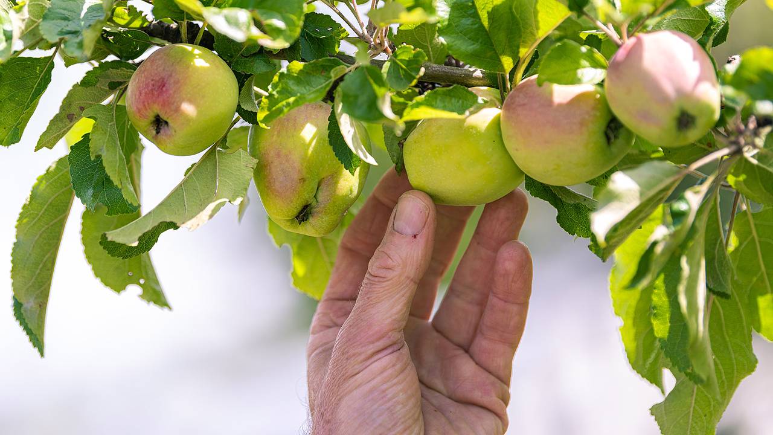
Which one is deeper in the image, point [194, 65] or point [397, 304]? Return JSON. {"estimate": "point [397, 304]"}
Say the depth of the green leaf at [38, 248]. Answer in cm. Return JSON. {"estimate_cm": 38}
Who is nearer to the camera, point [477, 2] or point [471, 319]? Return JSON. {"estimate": "point [477, 2]"}
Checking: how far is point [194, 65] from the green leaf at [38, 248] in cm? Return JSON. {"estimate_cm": 13}
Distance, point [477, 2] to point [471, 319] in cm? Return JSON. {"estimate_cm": 22}
